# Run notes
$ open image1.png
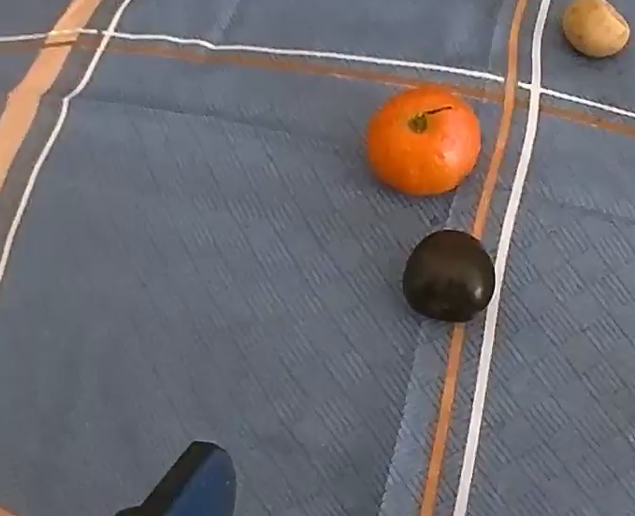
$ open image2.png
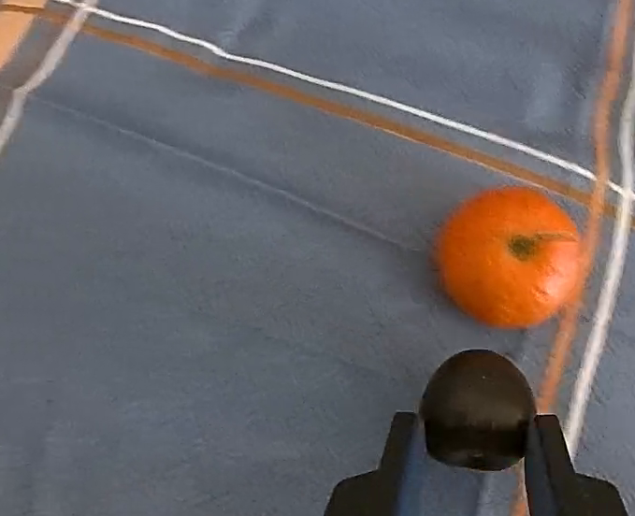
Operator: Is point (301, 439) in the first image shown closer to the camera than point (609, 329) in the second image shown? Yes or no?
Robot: No
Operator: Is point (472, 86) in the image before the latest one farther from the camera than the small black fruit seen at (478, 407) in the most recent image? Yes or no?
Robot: Yes
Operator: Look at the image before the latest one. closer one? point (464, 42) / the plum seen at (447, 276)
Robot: The plum seen at (447, 276)
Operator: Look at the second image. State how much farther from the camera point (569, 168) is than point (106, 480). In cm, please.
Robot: 2.6 cm
